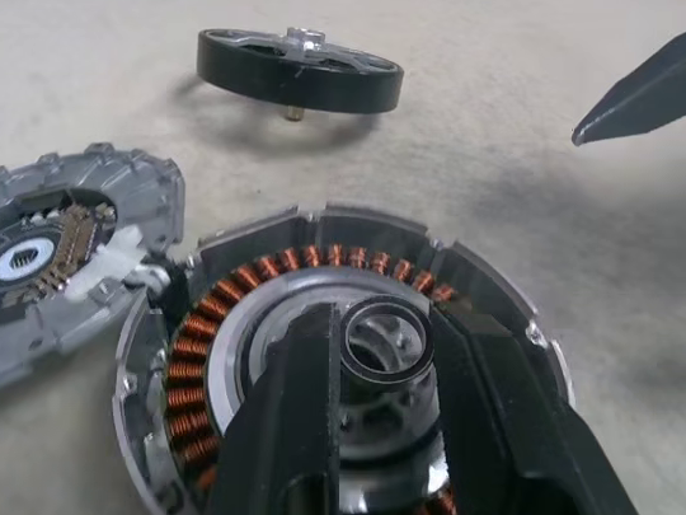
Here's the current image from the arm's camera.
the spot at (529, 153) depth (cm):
22
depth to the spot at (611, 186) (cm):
21
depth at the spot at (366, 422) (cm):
10
